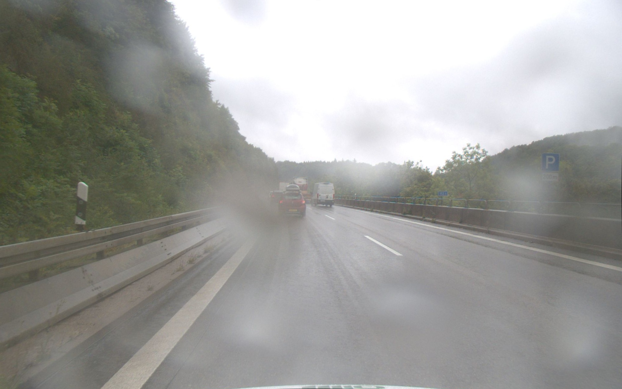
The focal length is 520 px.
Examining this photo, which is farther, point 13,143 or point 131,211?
point 131,211

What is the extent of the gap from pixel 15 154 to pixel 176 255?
3686 millimetres

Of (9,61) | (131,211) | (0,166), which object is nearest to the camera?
(0,166)

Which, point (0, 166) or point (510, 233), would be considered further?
point (510, 233)

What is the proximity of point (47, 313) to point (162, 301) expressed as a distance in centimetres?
203

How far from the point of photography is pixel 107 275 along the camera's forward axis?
283 inches

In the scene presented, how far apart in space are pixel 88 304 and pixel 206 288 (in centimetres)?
194

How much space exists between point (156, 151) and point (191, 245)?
59.1 ft

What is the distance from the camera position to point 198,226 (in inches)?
582

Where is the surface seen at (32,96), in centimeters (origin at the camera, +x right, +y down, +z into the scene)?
(-806, -257, 1489)

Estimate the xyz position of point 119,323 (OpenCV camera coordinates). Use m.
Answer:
(-2.23, 1.43, 5.93)

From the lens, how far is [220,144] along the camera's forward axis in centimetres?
6398

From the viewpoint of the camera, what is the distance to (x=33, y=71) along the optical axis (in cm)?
1702

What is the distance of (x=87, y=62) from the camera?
23.2 m

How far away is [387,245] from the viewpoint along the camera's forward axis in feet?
50.3

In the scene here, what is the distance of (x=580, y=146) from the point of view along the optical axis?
17612 mm

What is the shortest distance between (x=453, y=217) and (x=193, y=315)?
2222cm

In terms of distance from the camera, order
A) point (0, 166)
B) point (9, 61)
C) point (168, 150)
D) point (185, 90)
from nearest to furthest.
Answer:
1. point (0, 166)
2. point (9, 61)
3. point (168, 150)
4. point (185, 90)

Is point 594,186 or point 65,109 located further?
point 594,186

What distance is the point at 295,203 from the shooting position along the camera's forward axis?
104 feet

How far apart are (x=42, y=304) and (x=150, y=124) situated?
28.9m

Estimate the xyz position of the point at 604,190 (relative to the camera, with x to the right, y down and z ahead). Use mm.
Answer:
(14286, -58, 25952)

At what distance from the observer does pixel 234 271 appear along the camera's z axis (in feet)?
32.9
